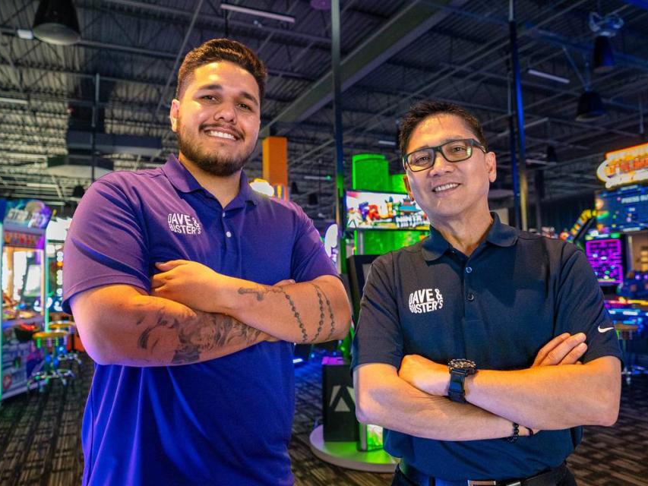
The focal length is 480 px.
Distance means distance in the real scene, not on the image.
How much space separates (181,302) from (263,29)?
7904mm

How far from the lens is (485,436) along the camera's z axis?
47.1 inches

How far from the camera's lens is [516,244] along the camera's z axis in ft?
4.63

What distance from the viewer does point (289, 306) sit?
1.26m

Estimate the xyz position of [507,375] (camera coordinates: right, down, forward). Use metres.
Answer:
(0.46, 0.33, 1.19)

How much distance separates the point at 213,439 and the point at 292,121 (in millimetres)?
10918

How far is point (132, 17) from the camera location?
7.74 meters

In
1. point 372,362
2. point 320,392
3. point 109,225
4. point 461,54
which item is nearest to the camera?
point 109,225

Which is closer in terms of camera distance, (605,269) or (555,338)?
(555,338)

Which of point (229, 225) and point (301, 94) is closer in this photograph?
point (229, 225)

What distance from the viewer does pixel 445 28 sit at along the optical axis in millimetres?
8274

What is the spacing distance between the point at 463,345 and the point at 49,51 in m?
10.0

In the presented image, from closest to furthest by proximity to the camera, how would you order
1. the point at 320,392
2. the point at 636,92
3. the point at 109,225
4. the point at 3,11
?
1. the point at 109,225
2. the point at 320,392
3. the point at 3,11
4. the point at 636,92

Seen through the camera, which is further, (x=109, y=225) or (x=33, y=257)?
(x=33, y=257)

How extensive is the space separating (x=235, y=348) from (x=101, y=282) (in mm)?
343

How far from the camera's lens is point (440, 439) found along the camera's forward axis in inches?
48.3

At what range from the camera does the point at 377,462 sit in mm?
3500

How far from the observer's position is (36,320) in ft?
21.3

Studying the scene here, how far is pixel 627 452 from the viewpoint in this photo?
3786 mm

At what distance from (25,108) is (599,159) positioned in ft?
57.4

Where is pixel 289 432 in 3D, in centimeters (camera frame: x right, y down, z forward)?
(-9, 50, 127)

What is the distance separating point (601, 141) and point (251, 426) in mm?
16530

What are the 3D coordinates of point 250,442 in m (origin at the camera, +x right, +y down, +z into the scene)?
(-0.17, 0.47, 1.14)
